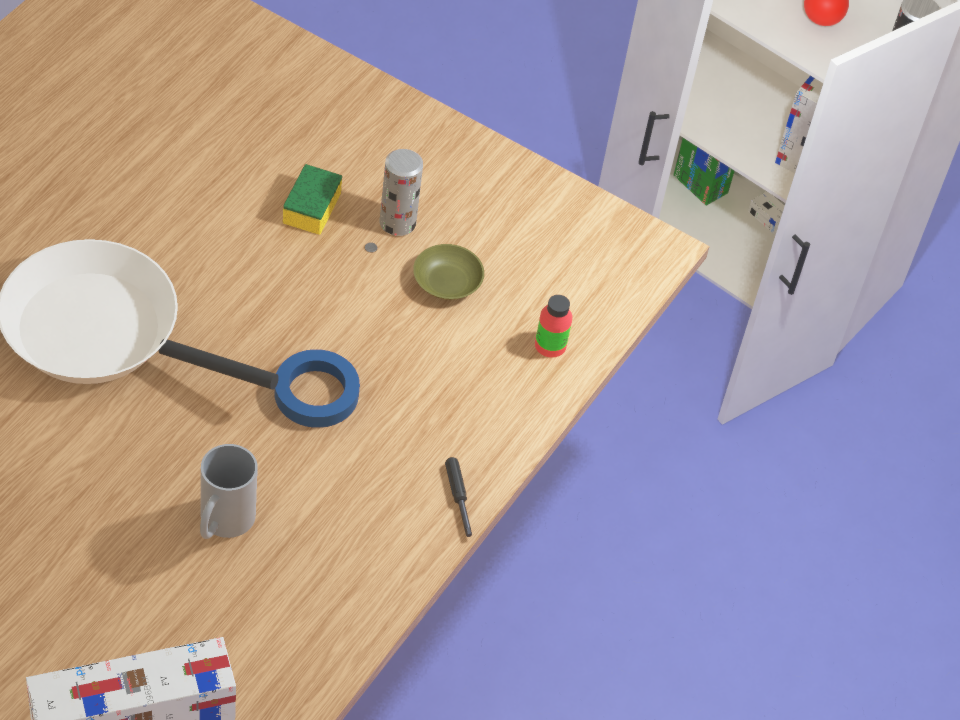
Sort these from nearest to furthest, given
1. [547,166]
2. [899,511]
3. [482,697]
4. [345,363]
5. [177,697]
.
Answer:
[177,697], [345,363], [547,166], [482,697], [899,511]

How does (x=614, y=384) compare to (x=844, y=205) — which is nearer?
(x=844, y=205)

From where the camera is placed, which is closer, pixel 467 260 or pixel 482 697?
pixel 467 260

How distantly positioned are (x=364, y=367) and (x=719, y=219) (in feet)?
4.69

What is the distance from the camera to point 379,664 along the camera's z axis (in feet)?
8.98

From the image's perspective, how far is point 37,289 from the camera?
3031 mm

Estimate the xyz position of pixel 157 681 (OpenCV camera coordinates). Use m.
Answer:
(-0.367, 0.366, 2.510)

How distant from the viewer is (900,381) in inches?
160.65

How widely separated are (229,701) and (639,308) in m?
0.91

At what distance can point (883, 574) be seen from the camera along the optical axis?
12.512 feet

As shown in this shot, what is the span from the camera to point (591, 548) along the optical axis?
378.5 centimetres

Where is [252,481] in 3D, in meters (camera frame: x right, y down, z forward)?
(-0.284, 0.152, 2.755)

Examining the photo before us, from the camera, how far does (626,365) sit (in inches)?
158.98

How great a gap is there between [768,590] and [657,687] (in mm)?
284

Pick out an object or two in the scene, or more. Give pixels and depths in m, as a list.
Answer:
- bowl (448, 271): 3.129 m
- can (401, 192): 3.087 m

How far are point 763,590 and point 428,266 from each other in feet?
3.28

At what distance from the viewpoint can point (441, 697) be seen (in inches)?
140.90

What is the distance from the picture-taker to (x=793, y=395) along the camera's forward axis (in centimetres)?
403.5
